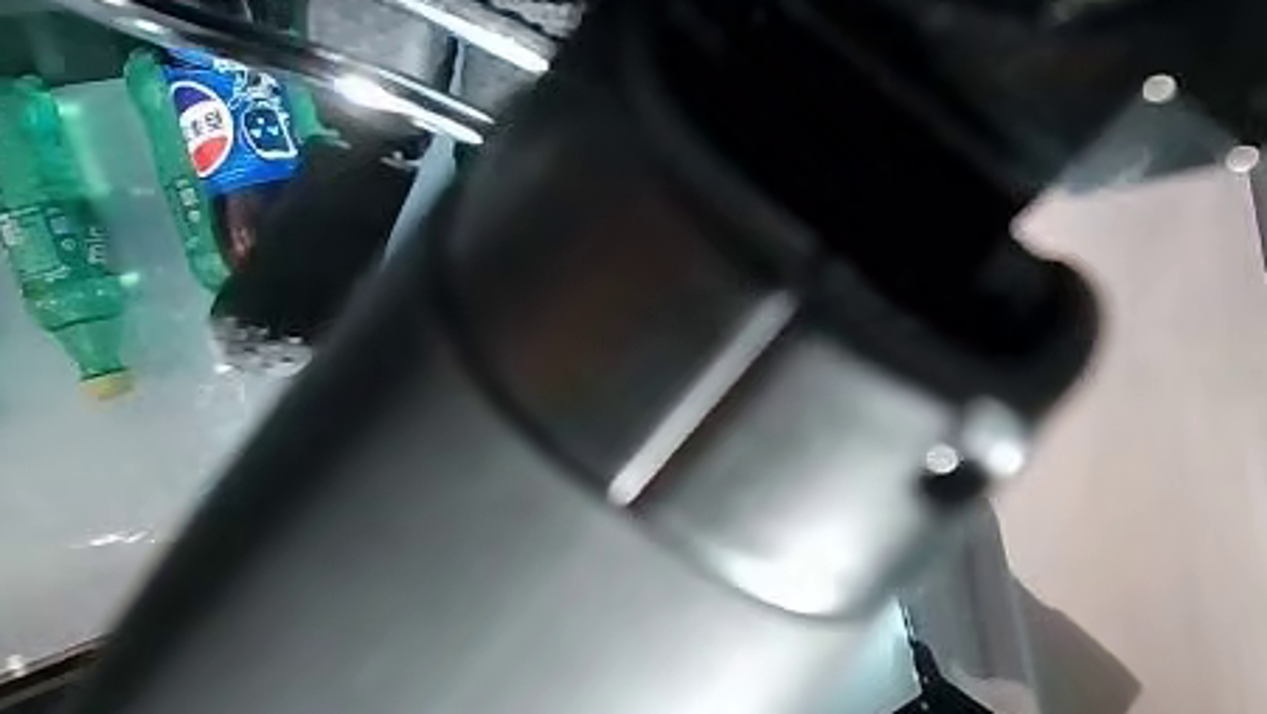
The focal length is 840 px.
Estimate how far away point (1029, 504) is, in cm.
105.2
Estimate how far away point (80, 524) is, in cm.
62.2
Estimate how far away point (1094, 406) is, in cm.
93.0
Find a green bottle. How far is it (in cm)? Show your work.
Position in the image: (9, 122)
Endpoints: (5, 253), (97, 218)
Apparent size = sqrt((97 - 5)^2 + (253 - 218)^2) = 98 px
Real size: about 6.6 cm
Distance from the camera = focal length * real size / apparent size = 840 * 6.6 / 98 = 56.6 cm
